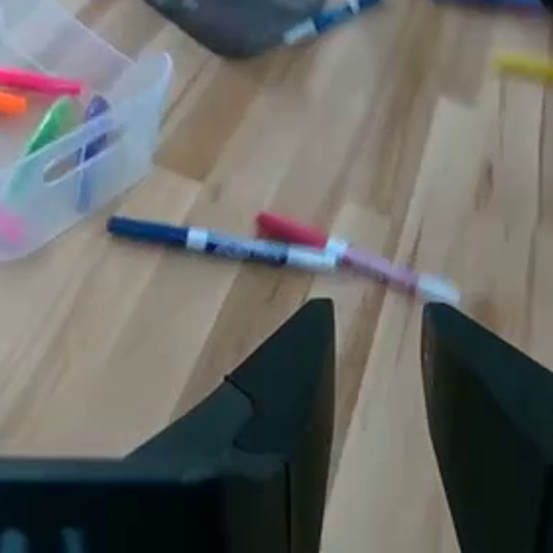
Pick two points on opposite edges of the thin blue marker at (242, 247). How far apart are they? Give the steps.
Physical size ≈ 13.7 cm
Edge pixels: (108, 223), (336, 265)
Size in pixels = √((336 − 108)² + (265 − 223)²) = 232 px
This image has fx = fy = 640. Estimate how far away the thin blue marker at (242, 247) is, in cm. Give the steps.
Distance from the camera = focal length × physical size ÷ size in pixels = 640 × 13.7 ÷ 232 = 37.8 cm
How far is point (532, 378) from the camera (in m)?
0.077
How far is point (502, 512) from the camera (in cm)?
7.2
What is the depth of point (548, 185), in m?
0.488
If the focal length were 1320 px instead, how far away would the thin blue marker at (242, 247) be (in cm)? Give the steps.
Distance from the camera = focal length × physical size ÷ size in pixels = 1320 × 13.7 ÷ 232 = 77.9 cm
